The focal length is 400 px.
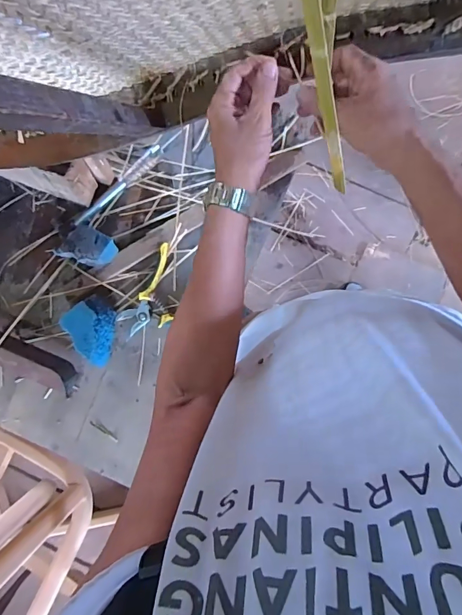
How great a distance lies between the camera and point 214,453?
0.316 m

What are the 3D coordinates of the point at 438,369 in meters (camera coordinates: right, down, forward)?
(0.161, 0.048, 0.312)

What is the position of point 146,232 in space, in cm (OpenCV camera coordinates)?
(-15.2, -13.5, 71.8)

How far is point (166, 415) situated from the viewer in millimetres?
397

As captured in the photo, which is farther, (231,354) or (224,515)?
(231,354)

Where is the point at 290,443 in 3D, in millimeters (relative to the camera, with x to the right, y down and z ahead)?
(46, 106, 313)

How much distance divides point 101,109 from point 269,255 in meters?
1.072

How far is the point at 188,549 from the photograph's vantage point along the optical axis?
23.9 cm

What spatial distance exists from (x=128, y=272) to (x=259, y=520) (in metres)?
0.566

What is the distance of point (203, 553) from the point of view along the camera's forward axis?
0.237m

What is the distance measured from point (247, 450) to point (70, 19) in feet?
1.143

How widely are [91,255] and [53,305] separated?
142 millimetres

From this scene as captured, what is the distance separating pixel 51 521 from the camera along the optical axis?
86.8 centimetres

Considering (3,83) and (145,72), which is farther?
(145,72)

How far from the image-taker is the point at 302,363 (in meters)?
0.391

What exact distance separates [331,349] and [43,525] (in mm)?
797

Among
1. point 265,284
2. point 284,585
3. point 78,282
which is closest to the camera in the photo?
point 284,585

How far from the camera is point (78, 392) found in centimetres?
75.3

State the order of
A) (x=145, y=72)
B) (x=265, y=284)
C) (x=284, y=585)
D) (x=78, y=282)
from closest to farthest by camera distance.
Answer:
(x=284, y=585) < (x=145, y=72) < (x=78, y=282) < (x=265, y=284)

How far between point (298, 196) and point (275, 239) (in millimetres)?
168

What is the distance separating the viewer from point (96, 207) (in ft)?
2.377

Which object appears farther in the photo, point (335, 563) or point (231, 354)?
point (231, 354)

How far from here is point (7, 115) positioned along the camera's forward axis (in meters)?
0.242
